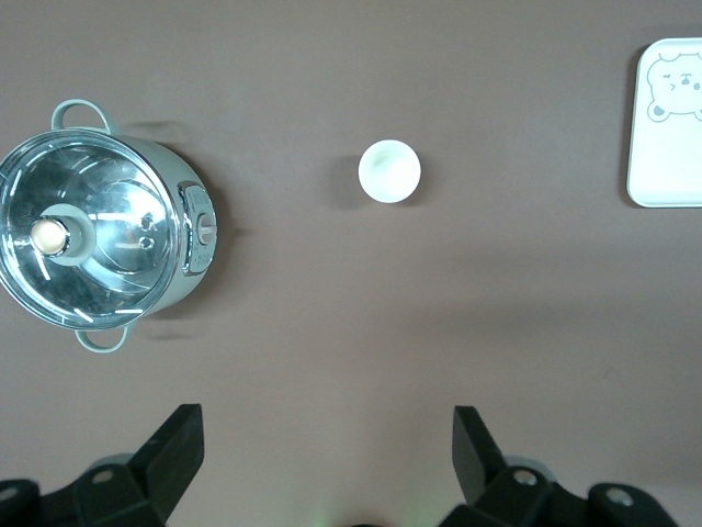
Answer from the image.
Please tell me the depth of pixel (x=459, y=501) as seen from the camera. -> 68.6 cm
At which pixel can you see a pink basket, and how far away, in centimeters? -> no pink basket in view
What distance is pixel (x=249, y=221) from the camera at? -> 63.0 cm
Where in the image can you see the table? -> (x=327, y=450)
